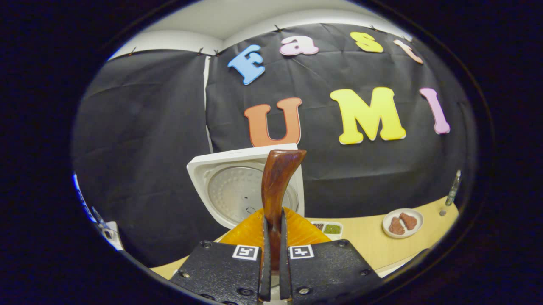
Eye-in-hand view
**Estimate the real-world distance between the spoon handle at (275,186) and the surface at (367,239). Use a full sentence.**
The actual distance between the spoon handle at (275,186) and the surface at (367,239) is close to 0.512 m.

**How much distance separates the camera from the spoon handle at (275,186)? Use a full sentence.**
From the lens, the spoon handle at (275,186) is about 0.104 m away.

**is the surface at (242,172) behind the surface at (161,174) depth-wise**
No

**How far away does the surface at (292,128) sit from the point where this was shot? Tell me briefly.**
The surface at (292,128) sits 0.625 m from the camera.

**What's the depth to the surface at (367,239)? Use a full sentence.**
Looking through the camera, the surface at (367,239) is about 0.304 m away.

